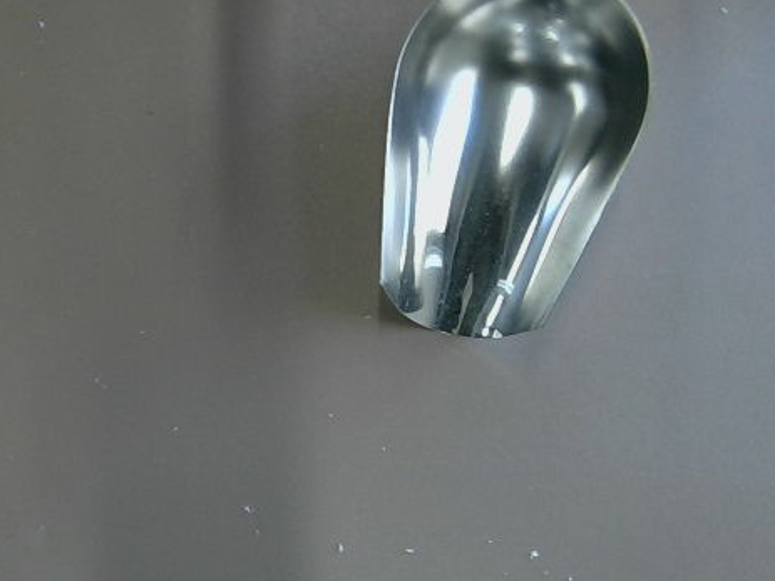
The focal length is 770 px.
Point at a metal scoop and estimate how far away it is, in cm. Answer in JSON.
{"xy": [521, 89], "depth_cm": 31.7}
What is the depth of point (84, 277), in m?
0.340
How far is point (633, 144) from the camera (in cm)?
30.1
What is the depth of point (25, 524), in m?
0.335
